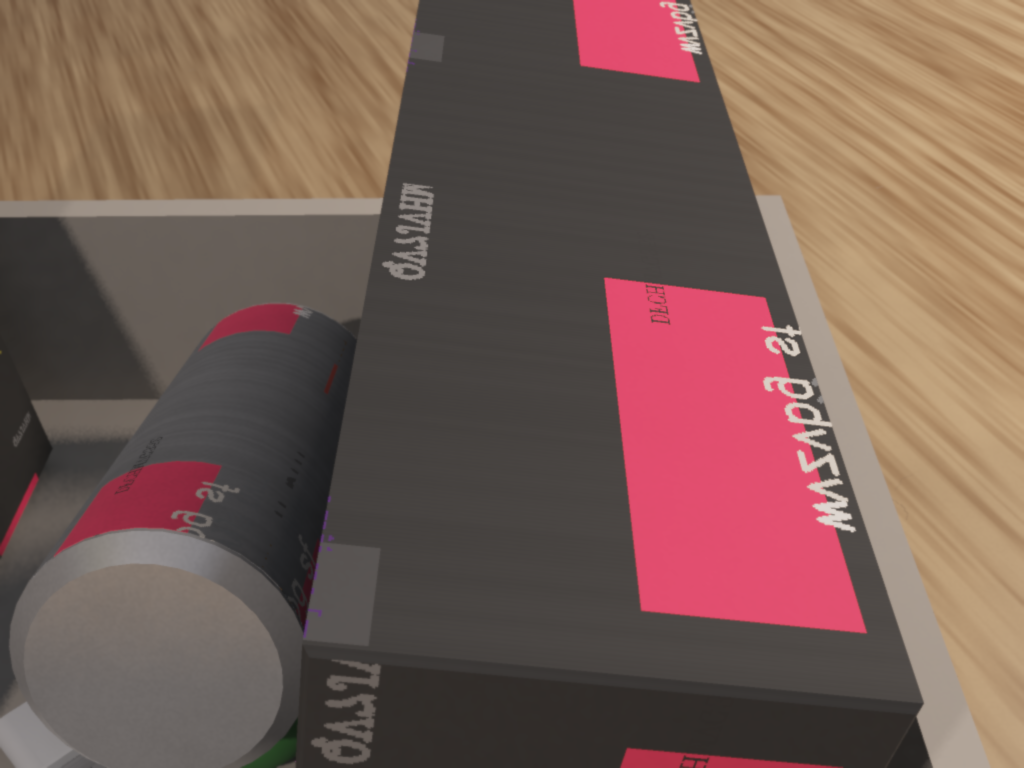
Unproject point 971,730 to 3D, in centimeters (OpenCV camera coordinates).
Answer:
(8.2, 6.2, 20.8)

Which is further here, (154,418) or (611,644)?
(154,418)

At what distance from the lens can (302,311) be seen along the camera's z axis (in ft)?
1.019

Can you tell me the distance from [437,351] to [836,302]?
334 millimetres

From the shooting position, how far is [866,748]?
0.114m

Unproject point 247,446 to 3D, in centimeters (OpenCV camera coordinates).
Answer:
(-5.3, 1.3, 23.3)

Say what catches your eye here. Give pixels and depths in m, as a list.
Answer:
- can (195, 557): 0.197 m

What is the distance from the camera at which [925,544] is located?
0.348m

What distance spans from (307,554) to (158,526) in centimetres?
3.1

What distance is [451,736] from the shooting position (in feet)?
0.372

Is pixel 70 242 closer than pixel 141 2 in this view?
Yes

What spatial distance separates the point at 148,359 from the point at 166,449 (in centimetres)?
17.1

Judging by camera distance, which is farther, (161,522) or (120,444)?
(120,444)

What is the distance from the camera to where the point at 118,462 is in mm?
236

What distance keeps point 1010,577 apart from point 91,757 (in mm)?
254

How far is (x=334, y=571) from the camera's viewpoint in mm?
113

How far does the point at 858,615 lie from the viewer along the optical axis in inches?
4.69

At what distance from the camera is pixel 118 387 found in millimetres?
397
